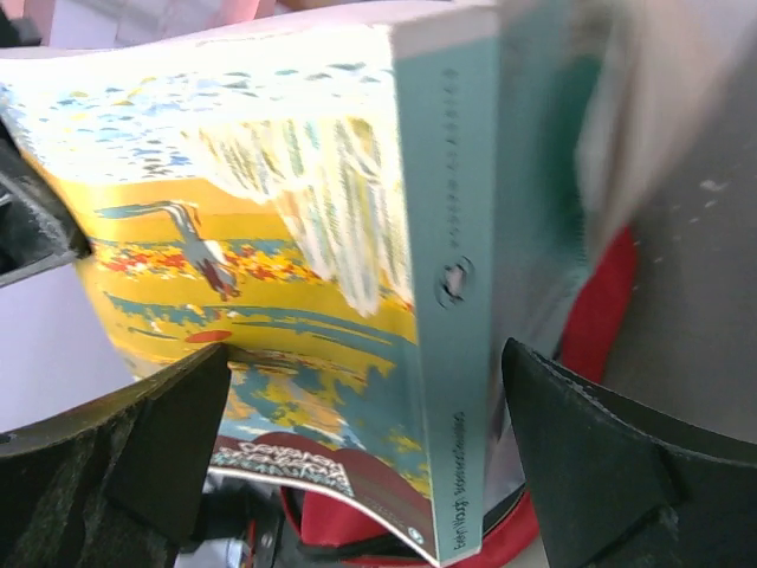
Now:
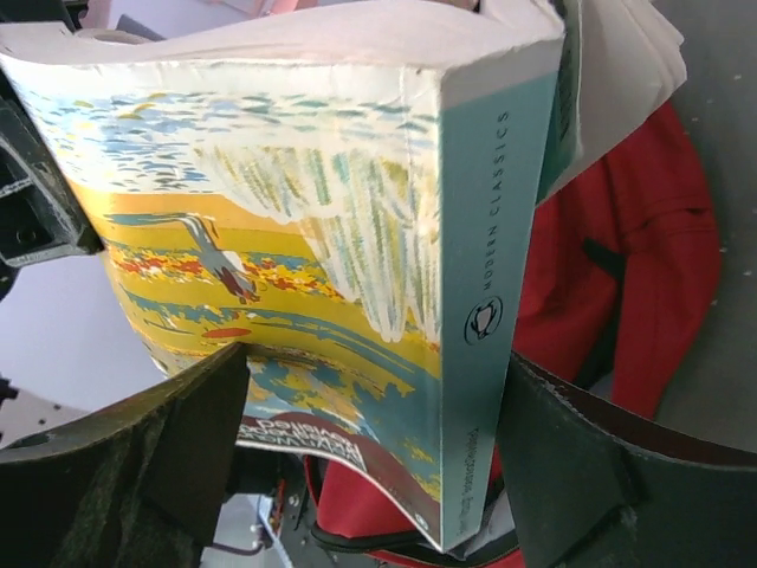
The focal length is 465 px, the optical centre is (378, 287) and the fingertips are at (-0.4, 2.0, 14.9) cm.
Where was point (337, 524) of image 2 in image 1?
[323, 536]
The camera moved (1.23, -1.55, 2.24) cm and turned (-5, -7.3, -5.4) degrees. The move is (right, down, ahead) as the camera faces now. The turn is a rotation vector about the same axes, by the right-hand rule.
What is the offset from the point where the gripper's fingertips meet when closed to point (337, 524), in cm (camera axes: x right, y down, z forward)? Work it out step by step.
Match in image 1: (323, 536)
Lens distortion: small
With the camera's turn undone = (323, 536) rotated by (5, 7.3, 5.4) degrees = (363, 481)
Parallax in y = 481 − 524 = -43 px
Pixels from centre = 481 − 287 = 194 px
Depth = (focal length × move down − pixels from centre × move ahead) ÷ parallax = (465 × (-1.55) − 194 × 2.24) ÷ (-43) = (-720.75 − 434.56) ÷ (-43) = -1155.31 ÷ (-43) = 26.9 cm
Right of the camera = (x − centre x) × depth ÷ focal length = (337 − 378) × 26.9 ÷ 465 = -2.4 cm
Down from the camera = (y − centre y) × depth ÷ focal length = (524 − 287) × 26.9 ÷ 465 = 13.7 cm
Offset = (right, down, depth) − fingertips = (-2.4, 13.7, 26.9) − (-0.4, 2.0, 14.9) = (-2.0, 11.7, 12.0) cm
Between the fingers? no
